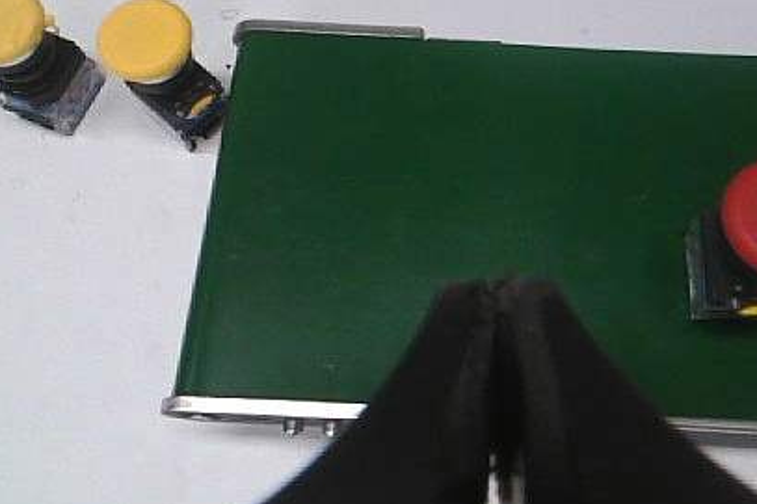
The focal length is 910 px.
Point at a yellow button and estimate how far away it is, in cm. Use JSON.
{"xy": [144, 43], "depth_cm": 36.8}
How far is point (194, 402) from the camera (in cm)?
31.6
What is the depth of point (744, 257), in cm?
28.7
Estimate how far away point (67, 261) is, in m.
0.406
